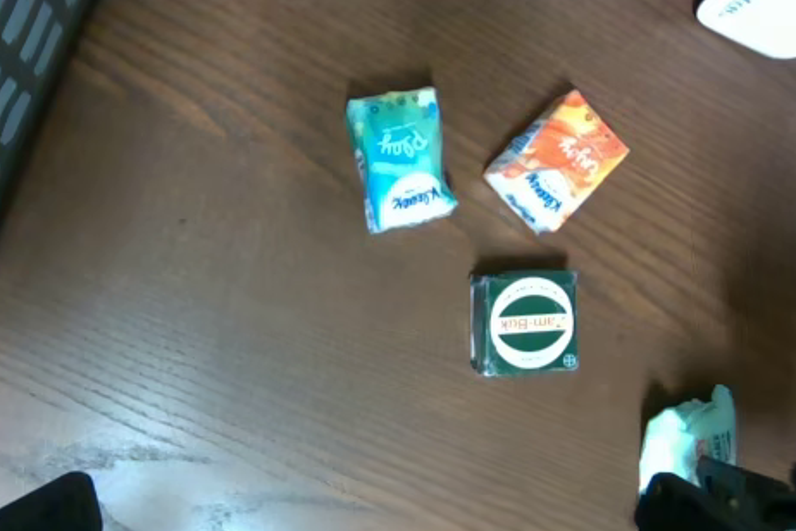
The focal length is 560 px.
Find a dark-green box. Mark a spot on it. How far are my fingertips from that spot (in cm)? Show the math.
Where the fingertips would meet: pixel (359, 507), depth ≈ 9.5 cm
Dark-green box: pixel (522, 300), depth ≈ 34.1 cm
Ahead = object depth - fingertip depth = 34.1 - 9.5 = 24.6 cm
Right of the fingertips ≈ 9.7 cm
Down from the fingertips ≈ -3.9 cm
Straight-line distance = sqrt(ahead^2 + right^2 + down^2) = sqrt(24.6^2 + 9.7^2 + (-3.9)^2) = 26.7 cm
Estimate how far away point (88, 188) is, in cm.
31.6
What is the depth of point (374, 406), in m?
0.35
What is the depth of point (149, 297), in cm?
32.6
